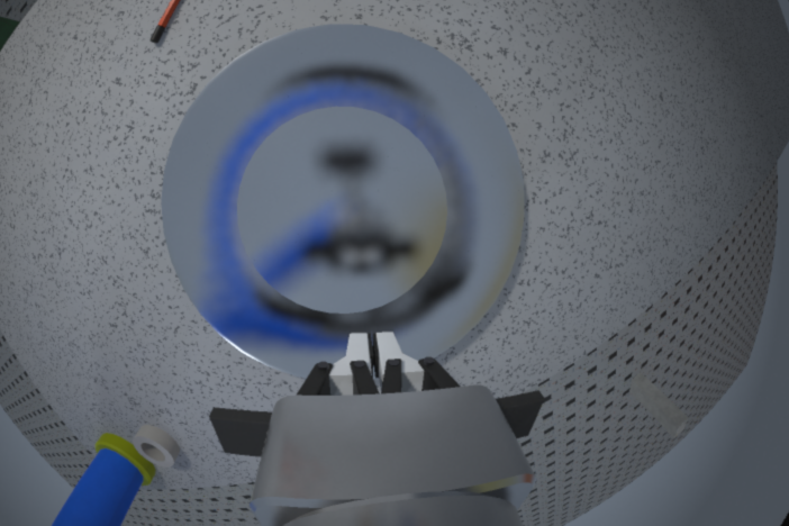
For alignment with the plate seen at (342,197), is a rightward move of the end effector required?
nope
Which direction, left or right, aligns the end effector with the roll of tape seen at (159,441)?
Looks like left.
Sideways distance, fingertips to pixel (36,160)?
Maybe 30.3 cm to the left.
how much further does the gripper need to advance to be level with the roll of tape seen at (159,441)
4.7 cm or so.
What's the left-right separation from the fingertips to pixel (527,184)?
It's 11.5 cm to the right.
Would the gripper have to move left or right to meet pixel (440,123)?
Right, that's it.
